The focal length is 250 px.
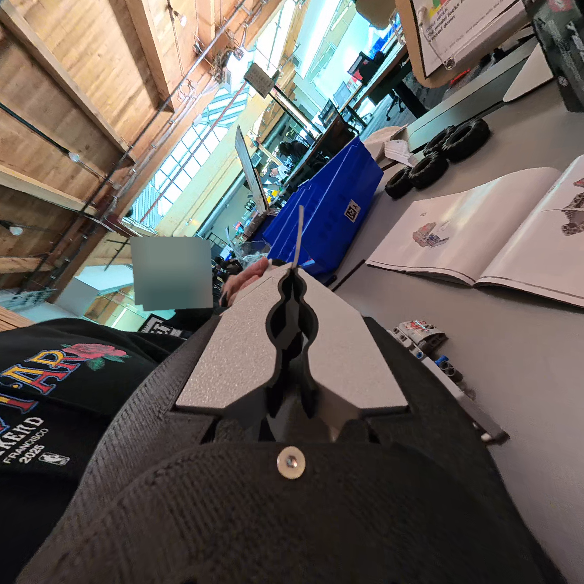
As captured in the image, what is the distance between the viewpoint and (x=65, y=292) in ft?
14.89

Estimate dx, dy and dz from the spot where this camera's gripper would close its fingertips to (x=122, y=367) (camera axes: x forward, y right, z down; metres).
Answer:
(0.106, -0.179, 0.095)

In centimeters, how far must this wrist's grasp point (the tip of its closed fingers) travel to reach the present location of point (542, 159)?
29.5

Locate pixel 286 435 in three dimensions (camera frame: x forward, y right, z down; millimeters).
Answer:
(316, -8, 184)

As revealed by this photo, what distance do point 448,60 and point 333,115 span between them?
13.416 feet

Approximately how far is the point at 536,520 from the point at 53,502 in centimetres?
26.3

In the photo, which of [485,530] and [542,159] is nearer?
[485,530]

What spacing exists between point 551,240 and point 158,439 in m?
0.26

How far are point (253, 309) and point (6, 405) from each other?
0.23 metres

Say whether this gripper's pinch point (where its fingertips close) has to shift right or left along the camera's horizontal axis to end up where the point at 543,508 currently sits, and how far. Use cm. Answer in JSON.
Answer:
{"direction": "right", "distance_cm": 12.5}

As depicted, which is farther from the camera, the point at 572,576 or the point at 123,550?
the point at 572,576

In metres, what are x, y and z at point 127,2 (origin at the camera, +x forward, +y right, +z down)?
(2.843, -1.908, -3.362)

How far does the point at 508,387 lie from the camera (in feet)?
0.53

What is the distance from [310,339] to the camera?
10.0cm

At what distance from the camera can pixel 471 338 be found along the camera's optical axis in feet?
0.65

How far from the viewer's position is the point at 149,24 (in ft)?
9.72

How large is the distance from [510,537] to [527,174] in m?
0.31

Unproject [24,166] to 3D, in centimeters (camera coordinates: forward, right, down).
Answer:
(303.8, -331.7, -156.0)

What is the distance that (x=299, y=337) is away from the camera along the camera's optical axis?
209 mm

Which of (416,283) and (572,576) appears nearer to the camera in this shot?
(572,576)

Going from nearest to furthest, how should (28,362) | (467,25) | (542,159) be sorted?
(28,362), (542,159), (467,25)

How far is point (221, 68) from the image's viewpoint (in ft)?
15.03

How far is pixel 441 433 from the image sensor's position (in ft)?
0.19

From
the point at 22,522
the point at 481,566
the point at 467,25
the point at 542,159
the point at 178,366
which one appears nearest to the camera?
the point at 481,566

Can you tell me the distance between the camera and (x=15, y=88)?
2.44 metres

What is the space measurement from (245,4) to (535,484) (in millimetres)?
7196

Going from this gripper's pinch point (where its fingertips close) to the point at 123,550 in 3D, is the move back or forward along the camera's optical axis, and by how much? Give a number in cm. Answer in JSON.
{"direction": "back", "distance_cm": 11.4}
